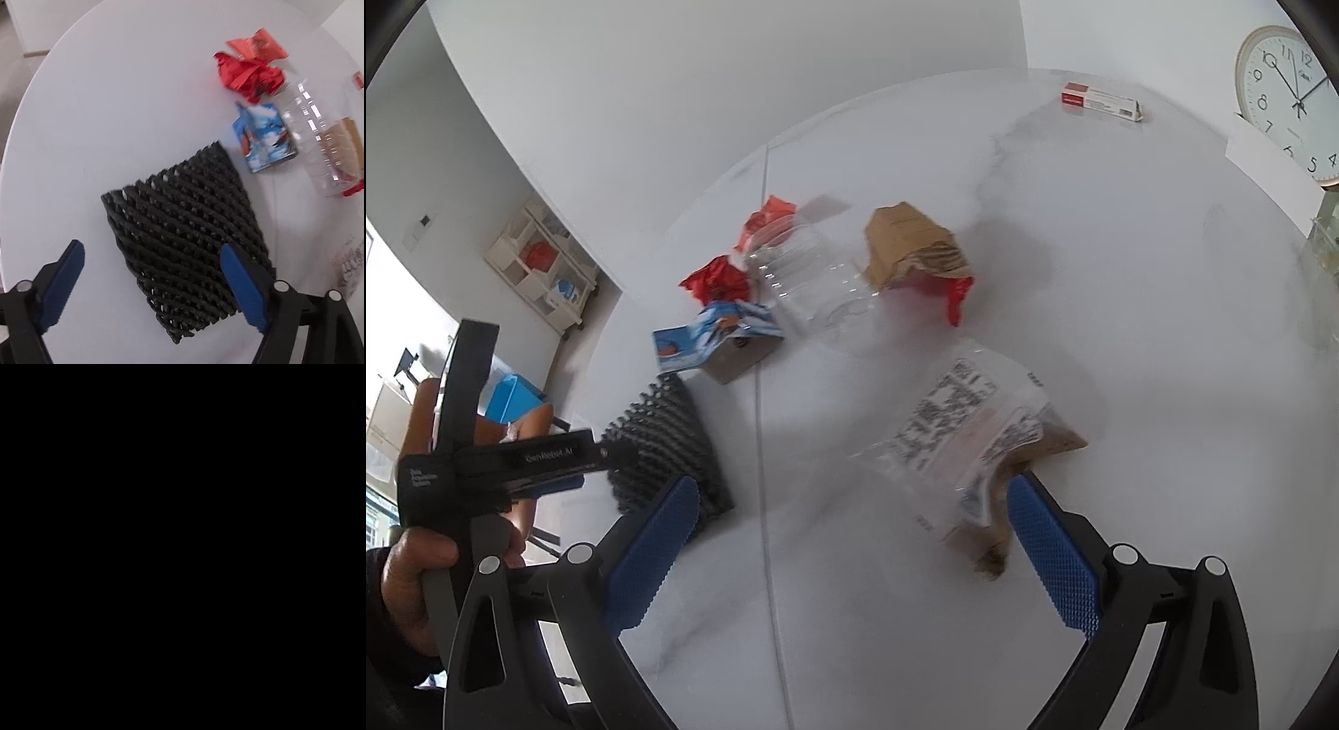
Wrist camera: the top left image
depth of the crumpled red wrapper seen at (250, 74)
The depth is 161mm.
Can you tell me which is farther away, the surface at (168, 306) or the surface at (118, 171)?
the surface at (118, 171)
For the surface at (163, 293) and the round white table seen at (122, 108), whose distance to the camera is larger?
It's the round white table seen at (122, 108).
